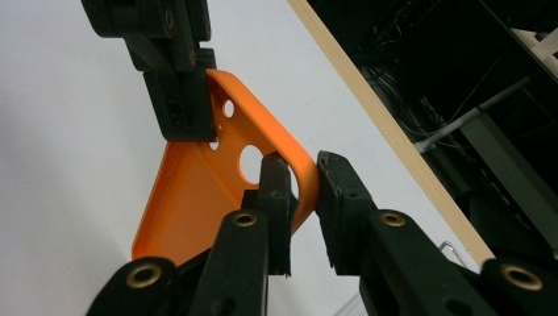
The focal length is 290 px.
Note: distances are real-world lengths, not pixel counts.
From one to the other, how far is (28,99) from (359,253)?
29.5 cm

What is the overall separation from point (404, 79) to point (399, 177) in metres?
1.617

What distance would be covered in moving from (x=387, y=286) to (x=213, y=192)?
0.086 meters

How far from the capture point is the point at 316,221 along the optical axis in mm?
310

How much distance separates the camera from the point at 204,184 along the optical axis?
0.133m

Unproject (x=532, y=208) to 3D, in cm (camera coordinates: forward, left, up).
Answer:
(135.5, -121.2, -24.5)

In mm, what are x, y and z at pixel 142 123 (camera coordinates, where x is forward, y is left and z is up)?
(277, 132, 33)

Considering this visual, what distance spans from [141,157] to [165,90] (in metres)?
0.170

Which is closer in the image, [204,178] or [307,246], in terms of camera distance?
[204,178]

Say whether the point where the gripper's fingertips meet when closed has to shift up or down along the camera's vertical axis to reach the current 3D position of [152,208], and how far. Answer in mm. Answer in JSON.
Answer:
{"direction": "down", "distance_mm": 22}

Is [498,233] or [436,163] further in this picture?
[436,163]

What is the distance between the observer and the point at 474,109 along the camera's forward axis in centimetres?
140.7

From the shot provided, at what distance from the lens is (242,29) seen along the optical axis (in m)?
0.426

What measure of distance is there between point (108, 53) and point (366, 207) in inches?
12.82

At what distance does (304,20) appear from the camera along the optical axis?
1.860ft

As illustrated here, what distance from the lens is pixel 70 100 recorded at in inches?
10.06

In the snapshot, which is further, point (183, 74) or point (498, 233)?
point (498, 233)

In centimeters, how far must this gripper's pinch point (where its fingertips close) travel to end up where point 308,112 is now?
29.5

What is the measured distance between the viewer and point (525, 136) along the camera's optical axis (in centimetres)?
141.9

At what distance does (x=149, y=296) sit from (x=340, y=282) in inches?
10.63

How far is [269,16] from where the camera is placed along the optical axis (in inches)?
18.74

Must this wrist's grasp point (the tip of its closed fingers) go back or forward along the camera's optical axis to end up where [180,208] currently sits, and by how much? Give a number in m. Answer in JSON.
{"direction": "forward", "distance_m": 0.037}

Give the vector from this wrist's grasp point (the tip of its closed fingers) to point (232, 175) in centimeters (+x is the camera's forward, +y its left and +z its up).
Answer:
(0.8, 2.8, -0.1)

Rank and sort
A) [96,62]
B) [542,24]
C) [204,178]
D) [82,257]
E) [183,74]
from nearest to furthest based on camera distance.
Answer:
[183,74]
[204,178]
[82,257]
[96,62]
[542,24]

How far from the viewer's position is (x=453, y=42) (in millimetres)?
1481

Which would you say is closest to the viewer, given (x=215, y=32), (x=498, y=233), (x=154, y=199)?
(x=154, y=199)

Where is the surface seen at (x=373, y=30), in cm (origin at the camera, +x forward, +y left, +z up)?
(160.7, -53.4, 71.4)
